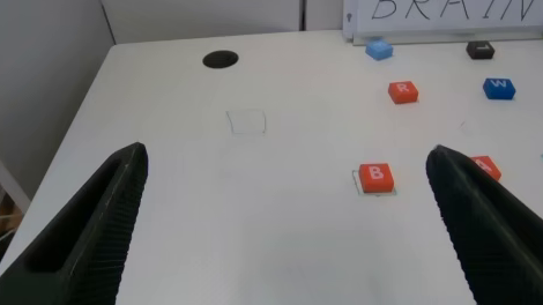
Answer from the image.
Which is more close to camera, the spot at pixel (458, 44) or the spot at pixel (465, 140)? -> The spot at pixel (465, 140)
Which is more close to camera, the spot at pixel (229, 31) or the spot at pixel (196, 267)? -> The spot at pixel (196, 267)
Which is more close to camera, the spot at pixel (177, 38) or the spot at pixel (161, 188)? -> The spot at pixel (161, 188)
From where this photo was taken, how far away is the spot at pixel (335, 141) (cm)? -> About 45.7 cm
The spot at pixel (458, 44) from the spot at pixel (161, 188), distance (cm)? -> About 52.2 cm
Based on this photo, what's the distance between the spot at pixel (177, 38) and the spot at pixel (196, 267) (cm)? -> About 49.5 cm
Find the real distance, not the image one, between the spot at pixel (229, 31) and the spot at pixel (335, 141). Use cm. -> About 33.7 cm
